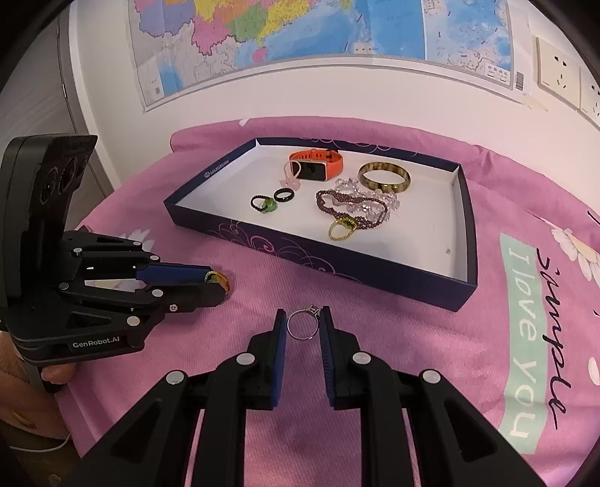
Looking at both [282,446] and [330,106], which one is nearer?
[282,446]

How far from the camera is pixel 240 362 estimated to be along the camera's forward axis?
7.5 centimetres

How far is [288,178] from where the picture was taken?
0.26 meters

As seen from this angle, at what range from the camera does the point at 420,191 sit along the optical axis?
0.22 metres

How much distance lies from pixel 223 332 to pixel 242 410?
91mm

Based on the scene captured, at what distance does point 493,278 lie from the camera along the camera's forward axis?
0.14m

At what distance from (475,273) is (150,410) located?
174mm

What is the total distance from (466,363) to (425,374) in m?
0.07

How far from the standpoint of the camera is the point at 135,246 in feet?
0.48

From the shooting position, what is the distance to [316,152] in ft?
0.92

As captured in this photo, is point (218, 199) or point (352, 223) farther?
point (218, 199)

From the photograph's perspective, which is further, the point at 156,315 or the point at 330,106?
the point at 330,106

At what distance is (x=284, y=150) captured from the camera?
311 millimetres

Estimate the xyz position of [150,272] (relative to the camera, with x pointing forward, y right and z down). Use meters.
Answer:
(0.135, -0.104, 0.010)

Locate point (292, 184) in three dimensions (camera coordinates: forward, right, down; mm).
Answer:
(246, -10, -83)

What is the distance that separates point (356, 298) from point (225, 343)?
0.302ft

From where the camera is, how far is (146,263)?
0.14 metres
